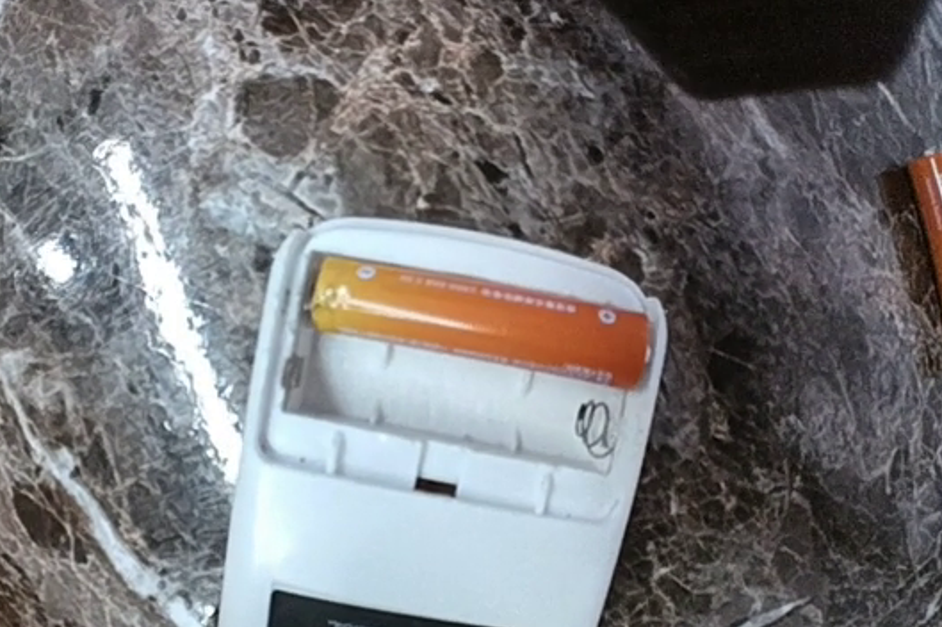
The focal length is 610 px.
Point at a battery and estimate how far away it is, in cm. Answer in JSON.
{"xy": [511, 325], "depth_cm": 7.4}
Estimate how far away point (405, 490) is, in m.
0.078
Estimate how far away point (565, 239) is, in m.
0.091
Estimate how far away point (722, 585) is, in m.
0.093
